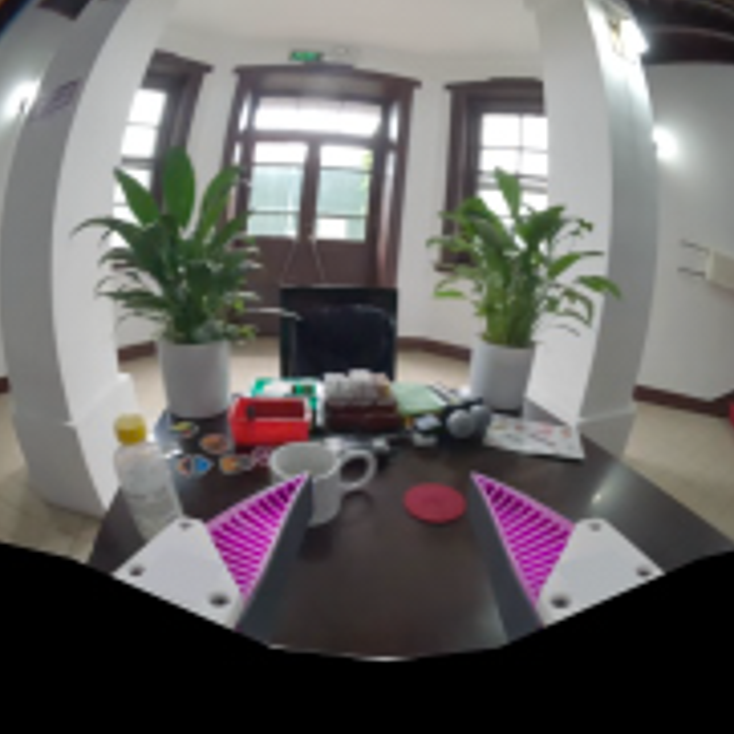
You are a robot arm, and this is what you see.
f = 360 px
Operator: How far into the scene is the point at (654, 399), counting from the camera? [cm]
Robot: About 249.7cm.
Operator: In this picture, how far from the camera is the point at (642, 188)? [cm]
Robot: About 103.0cm.
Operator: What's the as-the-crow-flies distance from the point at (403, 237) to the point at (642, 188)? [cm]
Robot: About 255.8cm.
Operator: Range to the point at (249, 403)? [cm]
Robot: About 66.1cm.
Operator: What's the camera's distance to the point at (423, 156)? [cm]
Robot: About 310.3cm.
